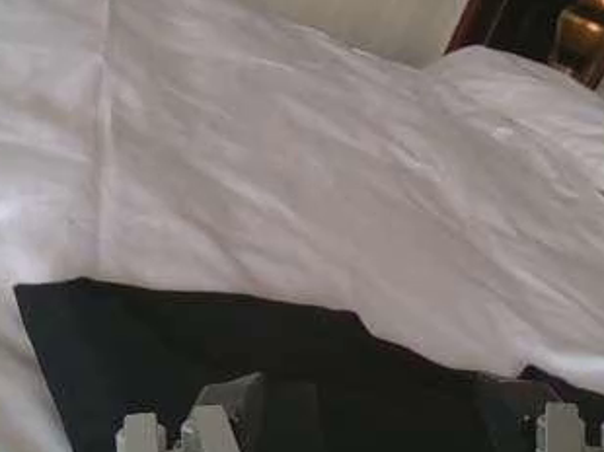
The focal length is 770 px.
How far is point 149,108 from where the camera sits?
708 millimetres

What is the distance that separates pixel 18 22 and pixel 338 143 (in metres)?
0.36

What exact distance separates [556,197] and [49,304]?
0.79m

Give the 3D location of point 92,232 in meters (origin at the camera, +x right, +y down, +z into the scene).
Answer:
(-0.126, 0.004, 0.468)

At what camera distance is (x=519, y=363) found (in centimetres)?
57.8

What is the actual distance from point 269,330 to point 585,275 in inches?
18.40

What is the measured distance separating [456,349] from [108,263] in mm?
256

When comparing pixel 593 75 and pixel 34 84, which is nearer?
pixel 34 84

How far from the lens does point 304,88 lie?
103.2cm

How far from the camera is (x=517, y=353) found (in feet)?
1.93

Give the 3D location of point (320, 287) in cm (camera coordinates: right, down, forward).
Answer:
(1.4, 4.3, 54.4)

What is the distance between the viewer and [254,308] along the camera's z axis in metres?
0.47

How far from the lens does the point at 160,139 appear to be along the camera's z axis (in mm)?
654

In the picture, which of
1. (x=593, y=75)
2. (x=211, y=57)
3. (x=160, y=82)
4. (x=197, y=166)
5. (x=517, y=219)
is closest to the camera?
(x=197, y=166)

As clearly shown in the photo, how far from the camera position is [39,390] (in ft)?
1.10

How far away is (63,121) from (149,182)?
105 millimetres

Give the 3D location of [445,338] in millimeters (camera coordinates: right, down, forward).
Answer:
(105, 82, 559)

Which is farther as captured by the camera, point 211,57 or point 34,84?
point 211,57

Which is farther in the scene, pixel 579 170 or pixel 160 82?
pixel 579 170

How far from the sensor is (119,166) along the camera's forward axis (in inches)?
21.57

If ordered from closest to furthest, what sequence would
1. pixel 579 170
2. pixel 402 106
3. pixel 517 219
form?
1. pixel 517 219
2. pixel 402 106
3. pixel 579 170

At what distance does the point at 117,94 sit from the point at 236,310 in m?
0.32

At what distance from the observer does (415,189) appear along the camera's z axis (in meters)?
0.82
